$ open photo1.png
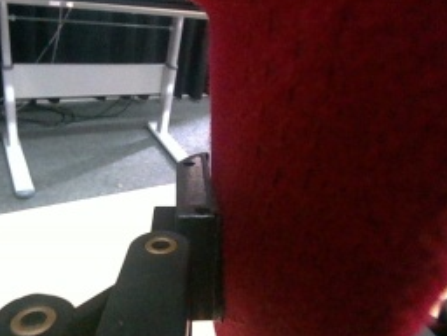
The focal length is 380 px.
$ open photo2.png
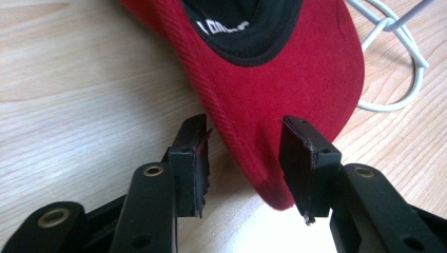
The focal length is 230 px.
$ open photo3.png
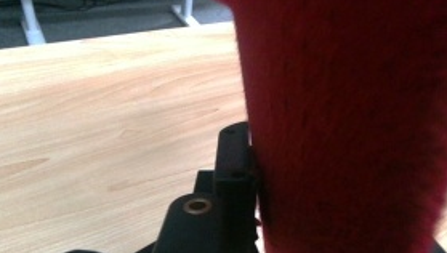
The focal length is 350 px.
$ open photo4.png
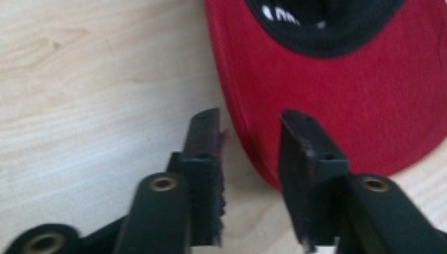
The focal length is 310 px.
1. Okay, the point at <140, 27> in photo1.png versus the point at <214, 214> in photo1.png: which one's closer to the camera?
The point at <214, 214> in photo1.png is nearer the lens.
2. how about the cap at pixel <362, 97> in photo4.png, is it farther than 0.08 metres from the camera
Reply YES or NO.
YES
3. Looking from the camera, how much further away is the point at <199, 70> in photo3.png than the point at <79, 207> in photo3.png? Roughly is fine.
by 0.2 metres
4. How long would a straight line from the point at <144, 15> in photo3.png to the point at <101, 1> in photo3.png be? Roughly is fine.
About 0.3 metres.
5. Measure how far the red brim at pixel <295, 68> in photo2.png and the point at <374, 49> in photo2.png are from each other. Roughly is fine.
The distance is about 0.1 metres.
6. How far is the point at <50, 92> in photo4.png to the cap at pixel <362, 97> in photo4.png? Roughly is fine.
Somewhere around 0.2 metres.
